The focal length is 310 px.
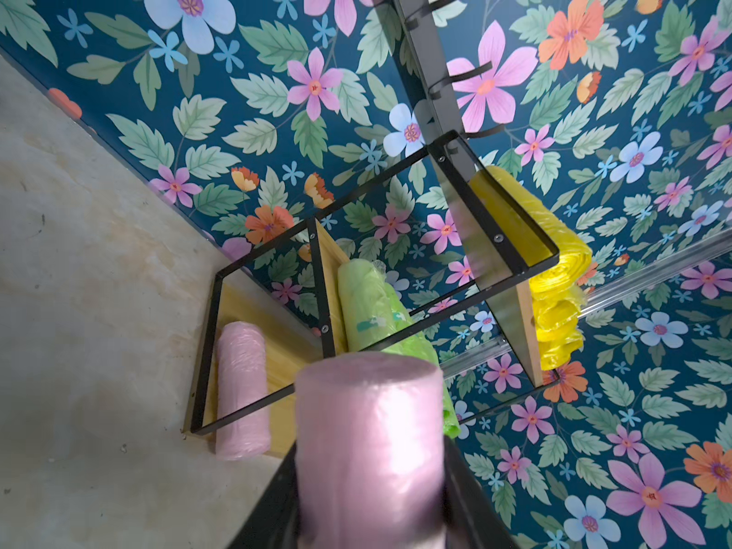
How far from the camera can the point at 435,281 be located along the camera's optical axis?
2.215ft

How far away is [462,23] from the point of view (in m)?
0.38

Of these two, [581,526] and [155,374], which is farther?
[581,526]

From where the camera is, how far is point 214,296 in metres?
0.42

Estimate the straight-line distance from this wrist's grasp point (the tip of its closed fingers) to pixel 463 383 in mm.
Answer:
836

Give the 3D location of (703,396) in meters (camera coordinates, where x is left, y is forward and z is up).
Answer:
(-0.690, 0.598, -0.234)

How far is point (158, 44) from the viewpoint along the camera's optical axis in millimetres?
361

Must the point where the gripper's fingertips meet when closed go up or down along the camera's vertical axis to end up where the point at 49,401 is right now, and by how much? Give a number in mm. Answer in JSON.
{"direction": "down", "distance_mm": 36}

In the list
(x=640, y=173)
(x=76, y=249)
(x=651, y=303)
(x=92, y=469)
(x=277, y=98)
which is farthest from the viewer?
(x=651, y=303)

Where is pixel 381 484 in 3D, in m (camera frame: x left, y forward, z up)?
(-0.003, 0.064, -0.042)

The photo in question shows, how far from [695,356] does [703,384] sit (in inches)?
2.33

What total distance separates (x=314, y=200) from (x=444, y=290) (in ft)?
1.17

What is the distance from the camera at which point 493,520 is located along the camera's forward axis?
0.06 m

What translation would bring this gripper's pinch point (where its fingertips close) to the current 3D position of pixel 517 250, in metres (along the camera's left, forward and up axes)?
(-0.119, 0.149, 0.069)

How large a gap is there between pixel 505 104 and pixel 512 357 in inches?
24.21

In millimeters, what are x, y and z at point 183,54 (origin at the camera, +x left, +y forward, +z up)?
(213, 370, 242)

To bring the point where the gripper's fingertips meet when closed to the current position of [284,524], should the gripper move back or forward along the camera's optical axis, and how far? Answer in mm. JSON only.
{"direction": "back", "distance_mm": 32}

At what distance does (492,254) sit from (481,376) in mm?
661

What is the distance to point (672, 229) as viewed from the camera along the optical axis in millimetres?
671

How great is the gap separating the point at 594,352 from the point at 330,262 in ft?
2.41

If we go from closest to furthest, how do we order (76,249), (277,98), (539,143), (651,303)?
(76,249) → (277,98) → (539,143) → (651,303)

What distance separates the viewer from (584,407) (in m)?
0.69

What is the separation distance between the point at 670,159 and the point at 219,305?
2.634ft

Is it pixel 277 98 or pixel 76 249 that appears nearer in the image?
pixel 76 249

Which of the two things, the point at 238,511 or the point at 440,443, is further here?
the point at 238,511

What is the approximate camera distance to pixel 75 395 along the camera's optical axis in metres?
0.25

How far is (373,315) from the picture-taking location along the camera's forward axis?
1.000 feet
